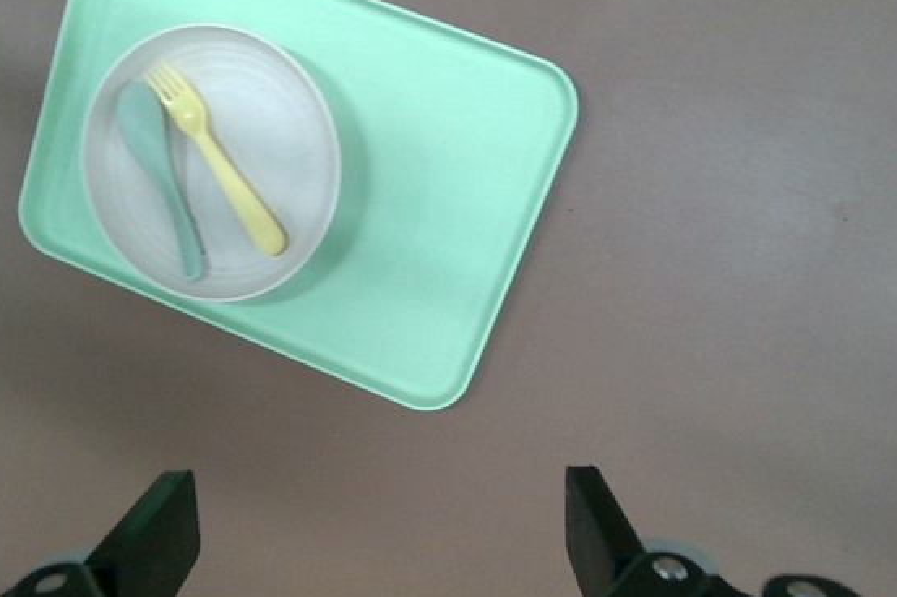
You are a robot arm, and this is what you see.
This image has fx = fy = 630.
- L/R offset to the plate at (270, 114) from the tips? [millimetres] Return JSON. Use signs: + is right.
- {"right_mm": -99}
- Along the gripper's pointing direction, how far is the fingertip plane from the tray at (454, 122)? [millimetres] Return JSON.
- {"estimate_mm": 295}
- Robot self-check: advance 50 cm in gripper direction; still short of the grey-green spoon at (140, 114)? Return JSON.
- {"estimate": false}
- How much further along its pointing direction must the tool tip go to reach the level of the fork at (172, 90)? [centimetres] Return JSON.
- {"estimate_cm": 31.4}
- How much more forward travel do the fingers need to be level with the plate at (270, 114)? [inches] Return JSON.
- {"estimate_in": 12.3}
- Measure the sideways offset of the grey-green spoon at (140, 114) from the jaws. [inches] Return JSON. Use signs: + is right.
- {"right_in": -7.5}
